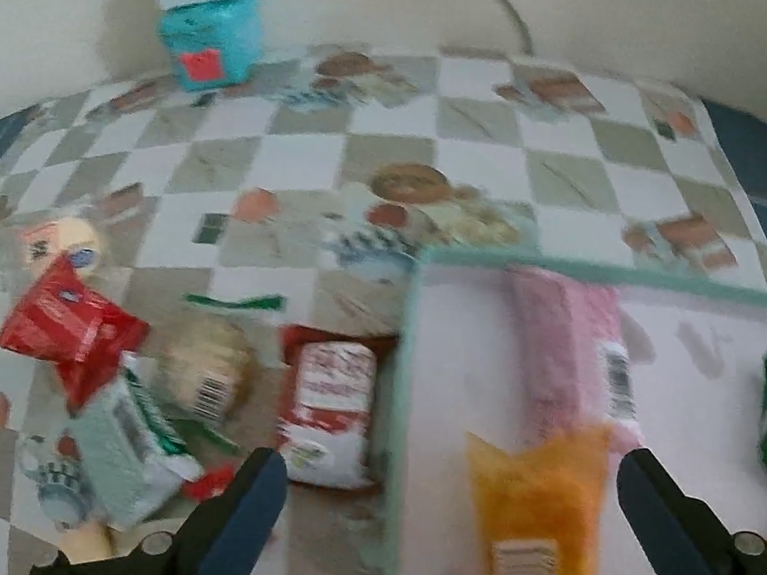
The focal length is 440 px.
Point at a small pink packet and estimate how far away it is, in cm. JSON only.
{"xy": [575, 359], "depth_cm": 19.0}
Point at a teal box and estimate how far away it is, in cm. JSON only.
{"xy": [211, 41], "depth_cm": 26.8}
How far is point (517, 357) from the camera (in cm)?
22.7
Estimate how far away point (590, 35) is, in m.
0.357
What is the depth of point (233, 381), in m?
0.188
